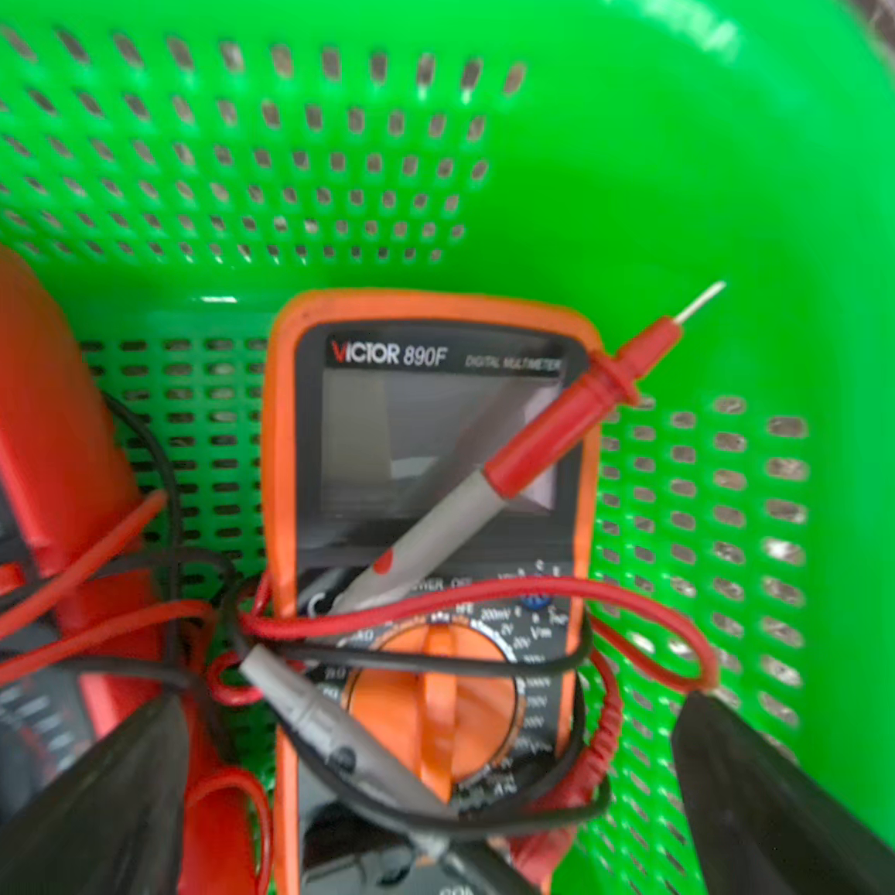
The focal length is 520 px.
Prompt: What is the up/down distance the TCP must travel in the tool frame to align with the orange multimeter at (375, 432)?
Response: up by 0.036m

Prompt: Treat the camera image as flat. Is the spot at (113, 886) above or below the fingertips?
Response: below

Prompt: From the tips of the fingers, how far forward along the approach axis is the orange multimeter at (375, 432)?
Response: 0.042m

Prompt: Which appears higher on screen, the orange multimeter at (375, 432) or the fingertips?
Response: the orange multimeter at (375, 432)

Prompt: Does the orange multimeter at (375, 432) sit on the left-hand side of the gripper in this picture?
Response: yes

